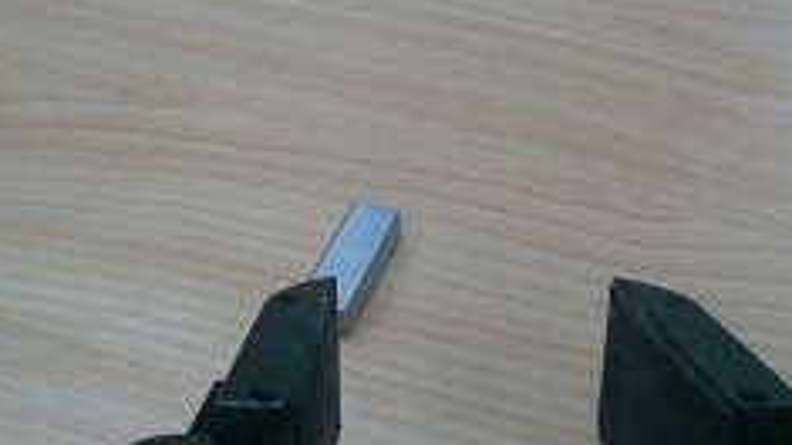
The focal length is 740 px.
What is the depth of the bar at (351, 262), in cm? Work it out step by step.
Real span: about 1.4 cm
Edge pixels: (328, 250), (378, 277)
Span in pixels = sqrt((378 - 328)^2 + (277 - 250)^2) = 57 px
Distance from the camera = focal length * real span / span in pixels = 740 * 1.4 / 57 = 18.2 cm
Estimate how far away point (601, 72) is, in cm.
23.8
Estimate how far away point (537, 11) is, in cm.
26.3
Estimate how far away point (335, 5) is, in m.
0.270
